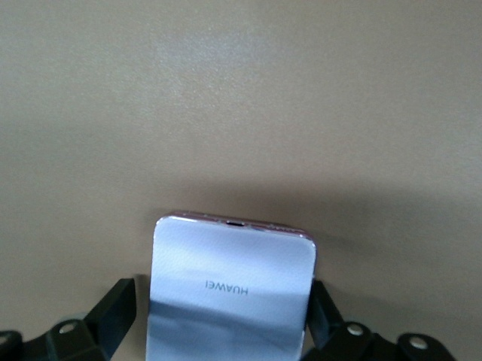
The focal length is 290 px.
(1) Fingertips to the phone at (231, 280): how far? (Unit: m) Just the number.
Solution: 0.037
